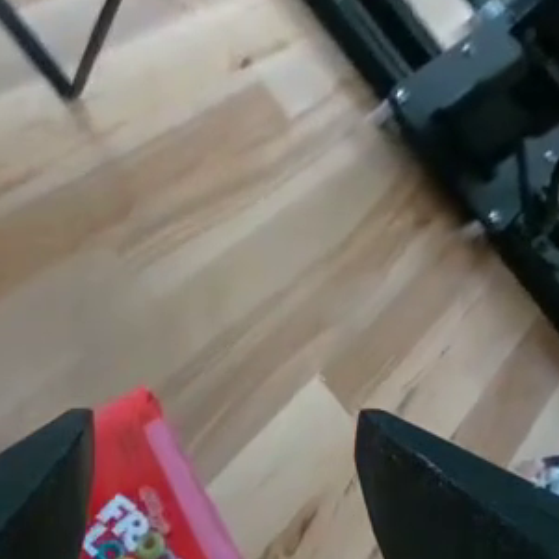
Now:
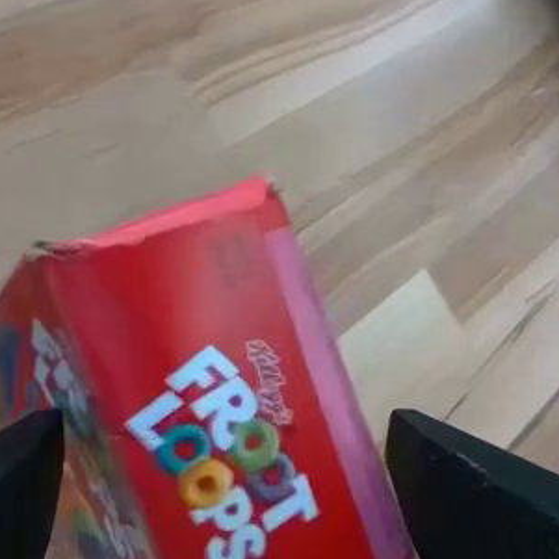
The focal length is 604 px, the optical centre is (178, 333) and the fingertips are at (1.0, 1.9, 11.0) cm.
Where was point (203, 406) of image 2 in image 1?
[118, 528]
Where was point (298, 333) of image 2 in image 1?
[169, 479]
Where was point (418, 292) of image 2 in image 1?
[314, 393]
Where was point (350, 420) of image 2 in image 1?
[211, 524]
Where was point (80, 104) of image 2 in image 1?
[43, 283]
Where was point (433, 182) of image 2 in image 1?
[319, 305]
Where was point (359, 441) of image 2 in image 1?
[218, 536]
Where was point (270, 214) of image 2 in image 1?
[148, 412]
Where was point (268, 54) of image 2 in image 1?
[183, 224]
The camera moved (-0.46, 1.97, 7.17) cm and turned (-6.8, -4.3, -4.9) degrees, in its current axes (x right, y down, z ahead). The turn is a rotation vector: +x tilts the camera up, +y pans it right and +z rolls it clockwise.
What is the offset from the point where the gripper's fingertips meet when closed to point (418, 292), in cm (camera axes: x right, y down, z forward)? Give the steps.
In image 1: (314, 393)
Lens distortion: small
Without the rotation = (314, 393) rotated by (6.8, 4.3, 4.9) degrees = (359, 335)
Shift in x = 359 − 418 = -59 px
Pixels from centre = 359 − 178 = 181 px
Depth = (focal length × move right − pixels from centre × move ahead) ÷ shift = (604 × (-0.46) − 181 × 7.17) ÷ (-59) = (-277.84 − 1297.77) ÷ (-59) = -1575.61 ÷ (-59) = 26.7 cm
Right of the camera = (x − centre x) × depth ÷ focal length = (418 − 178) × 26.7 ÷ 604 = 10.6 cm
Down from the camera = (y − centre y) × depth ÷ focal length = (292 − 333) × 26.7 ÷ 604 = -1.8 cm
Offset = (right, down, depth) − fingertips = (10.6, -1.8, 26.7) − (1.0, 1.9, 11.0) = (9.6, -3.7, 15.7) cm
Would closing now pinch that exact spot? no
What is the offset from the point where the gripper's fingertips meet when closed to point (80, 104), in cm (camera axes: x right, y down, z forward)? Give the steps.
In image 1: (43, 283)
Lens distortion: small
Without the rotation = (43, 283) rotated by (6.8, 4.3, 4.9) degrees = (96, 201)
Shift in y = 201 − 104 = 97 px
Pixels from centre = 201 − 333 = -132 px
Depth = (focal length × move down − pixels from centre × move ahead) ÷ shift = (604 × 1.97 − (-132) × 7.17) ÷ 97 = (1189.88 − (-946.44)) ÷ 97 = 2136.32 ÷ 97 = 22.0 cm
Right of the camera = (x − centre x) × depth ÷ focal length = (80 − 178) × 22.0 ÷ 604 = -3.6 cm
Down from the camera = (y − centre y) × depth ÷ focal length = (104 − 333) × 22.0 ÷ 604 = -8.3 cm
Offset = (right, down, depth) − fingertips = (-3.6, -8.3, 22.0) − (1.0, 1.9, 11.0) = (-4.6, -10.2, 11.0) cm
Would closing now pinch that exact spot? no
